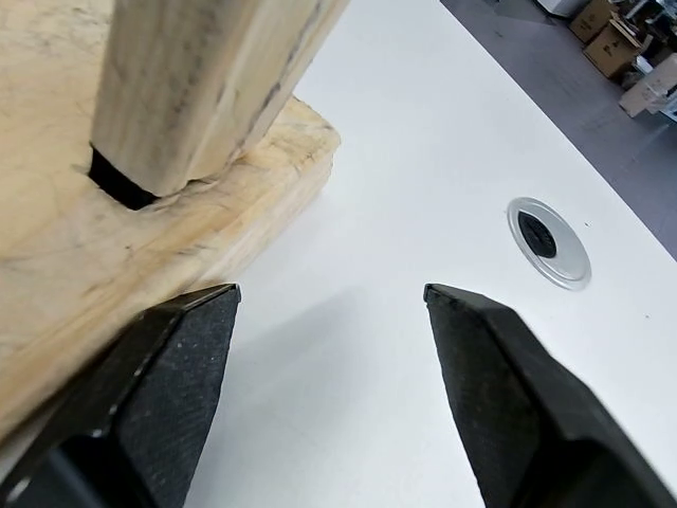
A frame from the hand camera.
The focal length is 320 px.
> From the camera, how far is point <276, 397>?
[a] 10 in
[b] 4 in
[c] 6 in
b
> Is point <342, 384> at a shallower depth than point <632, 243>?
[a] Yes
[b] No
a
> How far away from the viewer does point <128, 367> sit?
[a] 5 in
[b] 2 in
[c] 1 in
b
